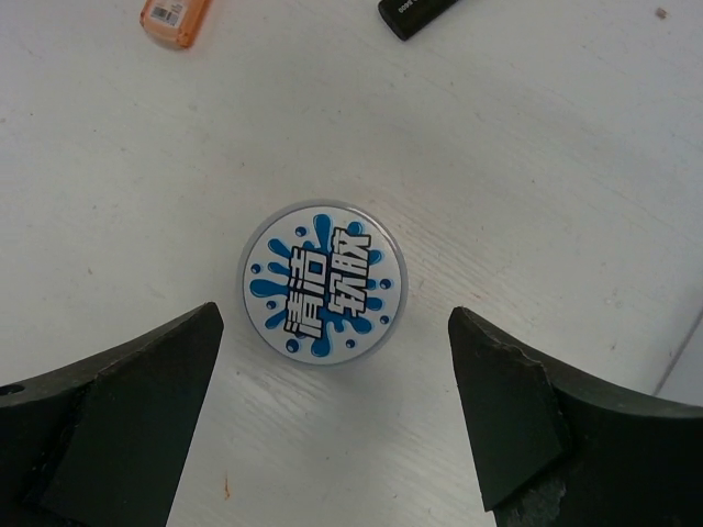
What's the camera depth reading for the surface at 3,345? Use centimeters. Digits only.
22.9
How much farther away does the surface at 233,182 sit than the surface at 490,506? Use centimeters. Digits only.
12.1
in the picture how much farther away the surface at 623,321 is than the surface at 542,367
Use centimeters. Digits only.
13.5
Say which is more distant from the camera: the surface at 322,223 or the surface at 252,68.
surface at 252,68
